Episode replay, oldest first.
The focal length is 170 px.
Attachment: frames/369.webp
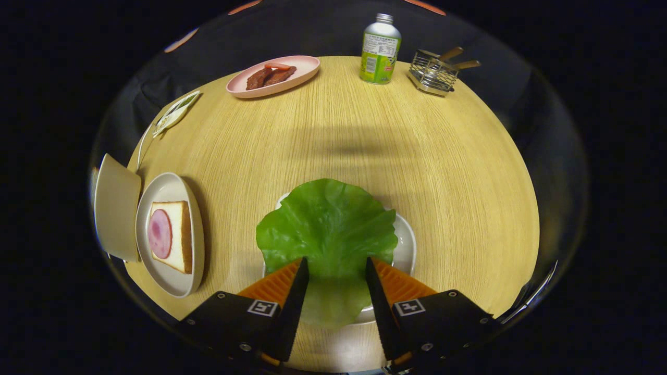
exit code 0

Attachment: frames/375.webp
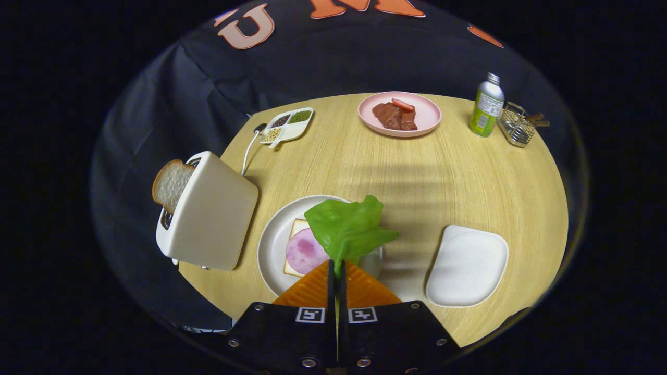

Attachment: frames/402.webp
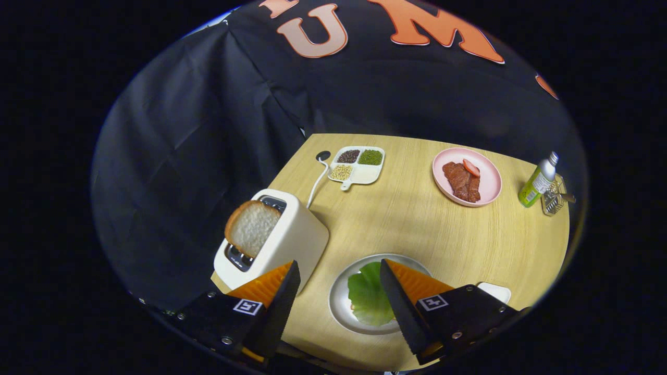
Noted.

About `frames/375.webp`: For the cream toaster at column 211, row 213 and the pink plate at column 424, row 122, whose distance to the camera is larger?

The pink plate

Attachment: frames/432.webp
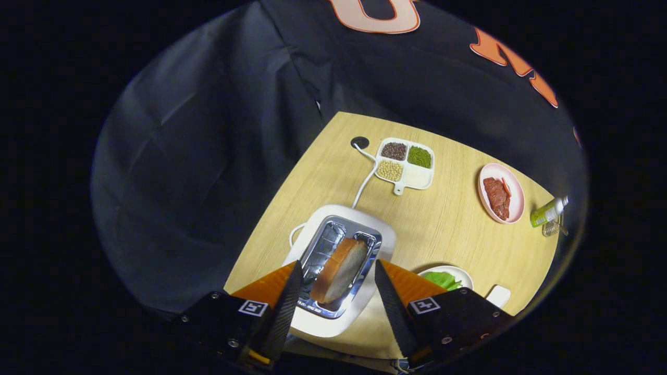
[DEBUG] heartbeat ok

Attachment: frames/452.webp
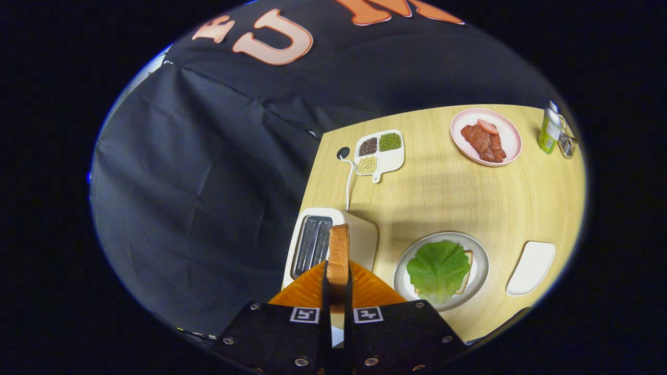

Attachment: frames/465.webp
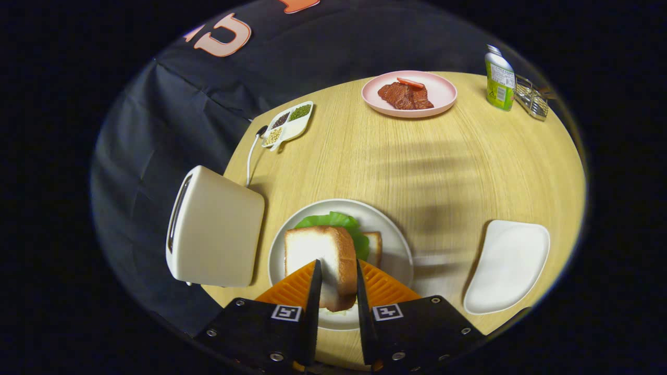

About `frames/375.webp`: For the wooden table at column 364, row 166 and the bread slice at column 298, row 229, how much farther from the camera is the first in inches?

2.6 in

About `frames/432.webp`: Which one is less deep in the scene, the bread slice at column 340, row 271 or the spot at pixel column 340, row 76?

The bread slice at column 340, row 271

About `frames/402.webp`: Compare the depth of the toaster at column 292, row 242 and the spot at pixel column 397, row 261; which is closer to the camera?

The toaster at column 292, row 242

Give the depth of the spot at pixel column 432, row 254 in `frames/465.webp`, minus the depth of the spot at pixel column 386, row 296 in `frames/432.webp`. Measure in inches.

2.9 in

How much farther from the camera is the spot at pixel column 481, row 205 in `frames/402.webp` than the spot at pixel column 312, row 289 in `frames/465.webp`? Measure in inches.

7.7 in

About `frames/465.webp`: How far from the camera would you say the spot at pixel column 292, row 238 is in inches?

6.3 in

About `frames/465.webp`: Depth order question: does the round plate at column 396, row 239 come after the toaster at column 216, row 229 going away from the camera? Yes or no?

No

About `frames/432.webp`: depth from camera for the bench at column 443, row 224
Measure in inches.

13.5 in

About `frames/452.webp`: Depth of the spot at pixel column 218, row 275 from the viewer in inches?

24.8 in

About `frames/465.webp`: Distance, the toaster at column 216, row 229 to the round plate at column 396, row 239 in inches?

9.8 in

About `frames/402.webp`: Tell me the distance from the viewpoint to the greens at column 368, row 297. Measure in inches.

9.7 in

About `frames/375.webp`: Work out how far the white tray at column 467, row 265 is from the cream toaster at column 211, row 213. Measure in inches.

16.2 in

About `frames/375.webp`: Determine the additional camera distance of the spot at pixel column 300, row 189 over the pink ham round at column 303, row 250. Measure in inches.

3.9 in

